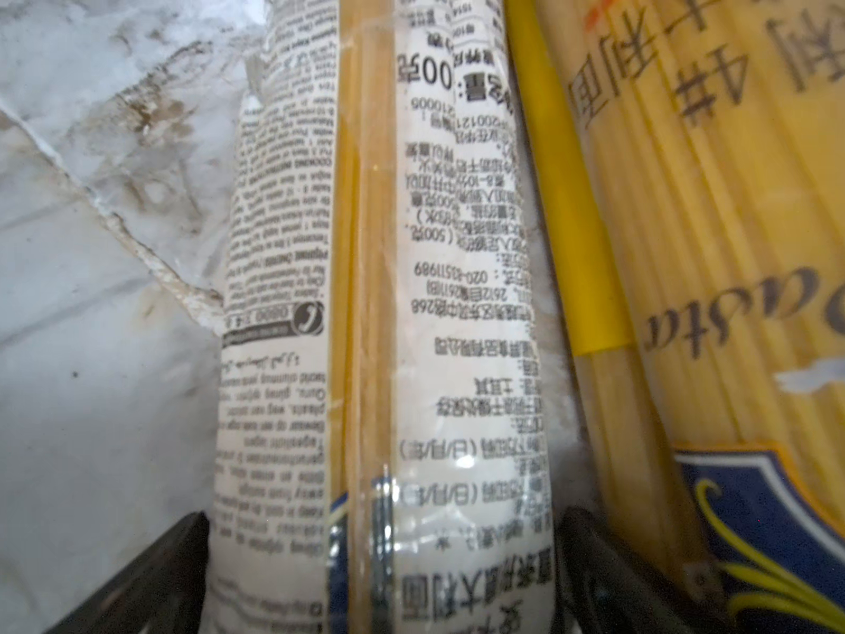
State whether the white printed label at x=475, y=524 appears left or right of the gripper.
Right.
